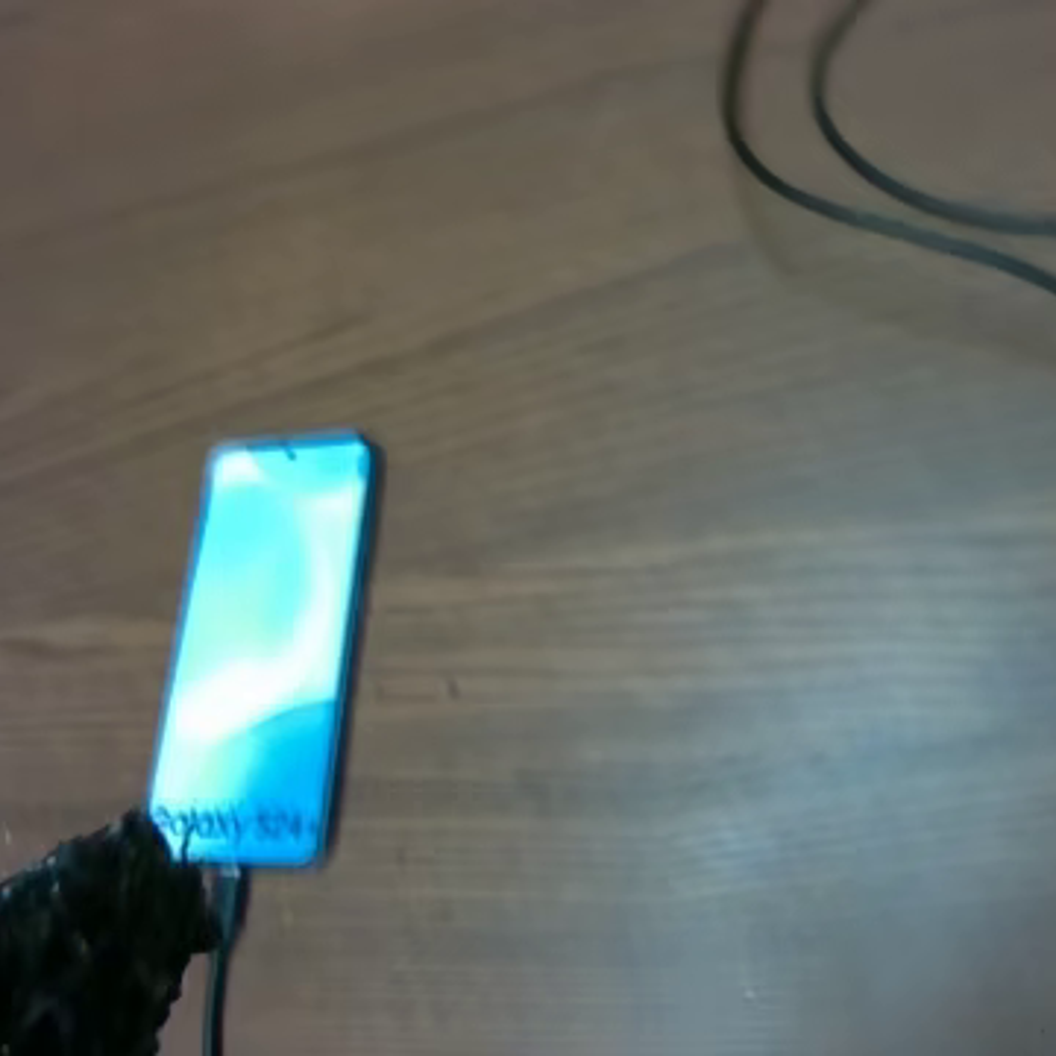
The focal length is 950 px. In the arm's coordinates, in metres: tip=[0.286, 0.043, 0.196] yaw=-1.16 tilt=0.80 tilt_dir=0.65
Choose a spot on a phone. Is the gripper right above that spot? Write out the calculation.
Phone: at (242, 796)
Spot straight below the gripper: (826, 868)
Gap right in the picture: about -0.201 m
Gap up in the picture: about 0.023 m
Picture right, in the arm's axes = (cos(yaw), sin(yaw)) = (cos(-1.16), sin(-1.16)) = (0.399, -0.917)
Picture up, in the arm's axes = (-sin(yaw), cos(yaw)) = (0.917, 0.399)
Move = gap right * picture right + gap up * picture up = -0.201 * (0.399, -0.917) + 0.023 * (0.917, 0.399) = (-0.059, 0.193) m
New position = tip + move = (0.286, 0.043) + (-0.059, 0.193) = (0.227, 0.236) m
Length of the move = sqrt((-0.059)^2 + 0.193^2) = 0.202 m
Lined up (within 0.02 m)? 0.202 >= 0.02, so no
